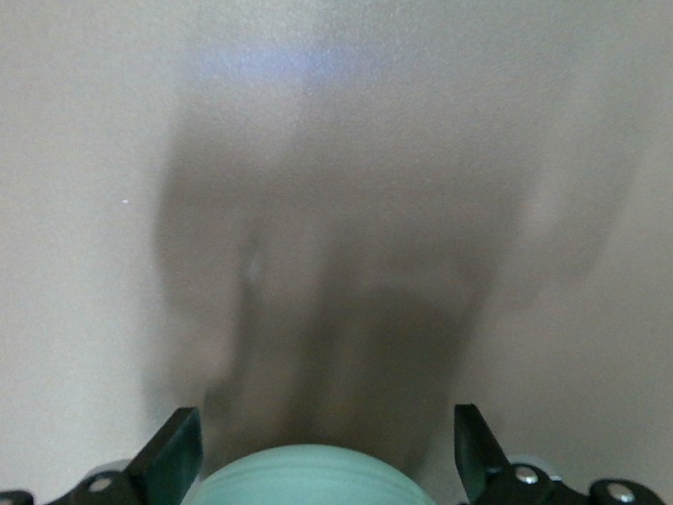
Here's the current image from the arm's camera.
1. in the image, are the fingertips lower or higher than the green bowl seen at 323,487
Higher.
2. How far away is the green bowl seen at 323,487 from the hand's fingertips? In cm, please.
Approximately 3.1 centimetres.
